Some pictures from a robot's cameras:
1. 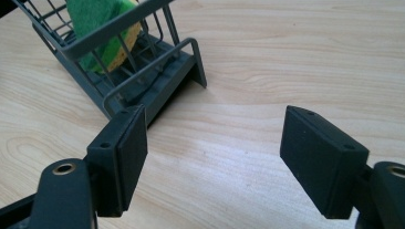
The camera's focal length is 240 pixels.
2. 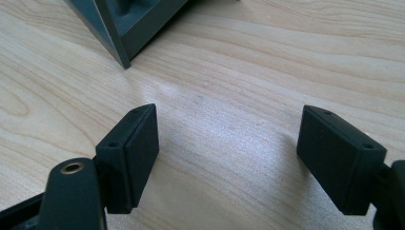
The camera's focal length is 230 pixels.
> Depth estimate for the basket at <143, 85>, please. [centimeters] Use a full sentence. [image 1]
The z-distance from the camera to the basket at <143, 85> is 21.7 cm.
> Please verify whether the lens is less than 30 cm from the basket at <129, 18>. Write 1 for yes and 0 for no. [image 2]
1
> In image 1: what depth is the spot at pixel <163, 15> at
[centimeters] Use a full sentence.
The distance from the camera to the spot at pixel <163, 15> comes out to 36.9 cm.
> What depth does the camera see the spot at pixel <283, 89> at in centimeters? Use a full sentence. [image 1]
The distance from the camera to the spot at pixel <283, 89> is 22.1 cm.
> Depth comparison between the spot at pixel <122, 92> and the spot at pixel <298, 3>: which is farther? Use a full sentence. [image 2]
Between the spot at pixel <122, 92> and the spot at pixel <298, 3>, the greater distance from the camera belongs to the spot at pixel <298, 3>.
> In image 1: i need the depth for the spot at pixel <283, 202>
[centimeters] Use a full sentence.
The distance between the lens and the spot at pixel <283, 202> is 15.9 cm.
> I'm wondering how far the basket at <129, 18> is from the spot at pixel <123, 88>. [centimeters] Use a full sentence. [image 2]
From the spot at pixel <123, 88> to the basket at <129, 18> it is 3.7 cm.
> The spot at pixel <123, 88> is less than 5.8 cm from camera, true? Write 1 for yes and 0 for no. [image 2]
0
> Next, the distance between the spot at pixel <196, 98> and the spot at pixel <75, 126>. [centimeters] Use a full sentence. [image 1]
The real-world distance between the spot at pixel <196, 98> and the spot at pixel <75, 126> is approximately 13.0 cm.
